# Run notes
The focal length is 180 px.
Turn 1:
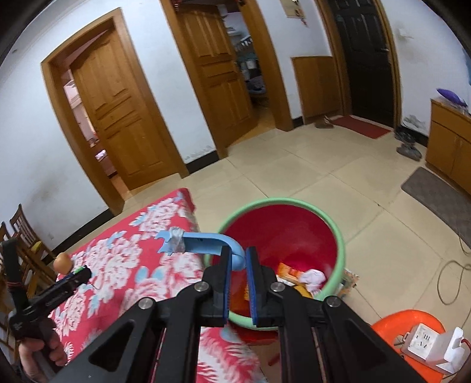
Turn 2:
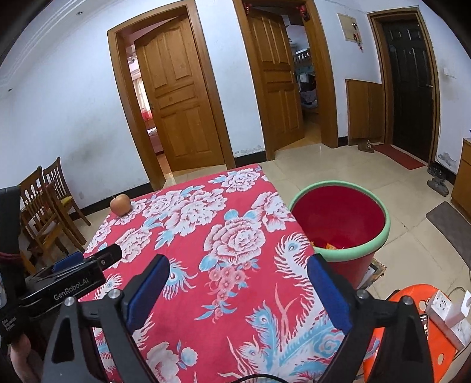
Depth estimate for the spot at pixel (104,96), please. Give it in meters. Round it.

1.4

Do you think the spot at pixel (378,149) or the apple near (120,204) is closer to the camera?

apple near (120,204)

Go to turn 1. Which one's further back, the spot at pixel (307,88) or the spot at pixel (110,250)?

spot at pixel (307,88)

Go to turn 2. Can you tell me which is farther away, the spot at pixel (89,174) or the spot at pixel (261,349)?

spot at pixel (89,174)

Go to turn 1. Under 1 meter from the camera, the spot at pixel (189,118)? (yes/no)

no

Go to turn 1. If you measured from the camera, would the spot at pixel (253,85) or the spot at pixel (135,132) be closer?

spot at pixel (135,132)

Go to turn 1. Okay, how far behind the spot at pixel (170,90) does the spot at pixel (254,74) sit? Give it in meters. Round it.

2.3

